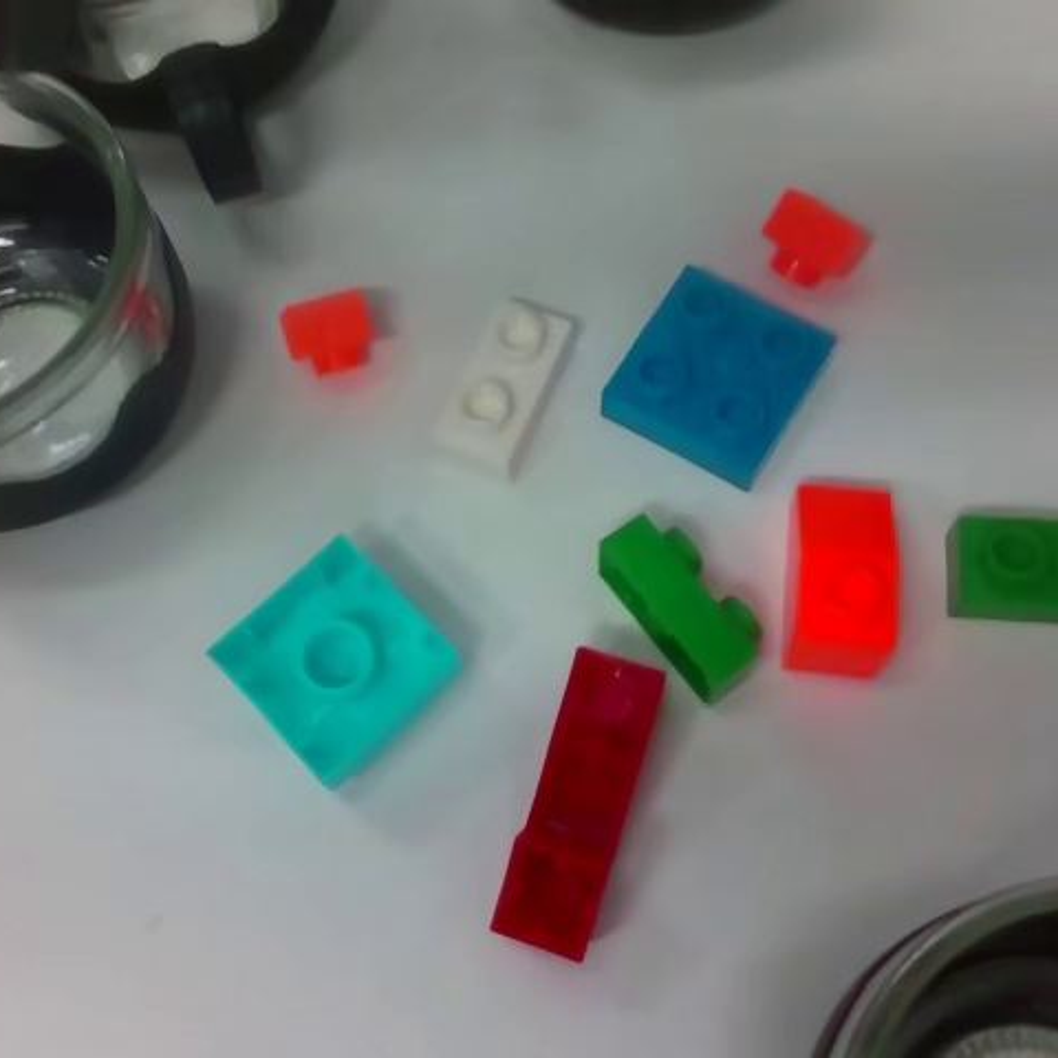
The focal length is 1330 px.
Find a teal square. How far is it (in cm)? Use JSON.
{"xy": [336, 657], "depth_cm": 22.8}
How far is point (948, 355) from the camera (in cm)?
24.6
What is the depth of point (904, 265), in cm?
25.3
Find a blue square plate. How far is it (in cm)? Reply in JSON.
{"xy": [721, 371], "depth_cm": 23.9}
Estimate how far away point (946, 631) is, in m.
0.228
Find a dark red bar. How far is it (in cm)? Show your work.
Pixel: (578, 801)
Opposite edges: (536, 947), (623, 660)
Apparent size = √((623 − 536)² + (947 − 660)²) = 300 px
Physical size ≈ 4.8 cm
Depth = focal length × physical size ÷ apparent size = 1330 × 4.8 ÷ 300 = 21.3 cm
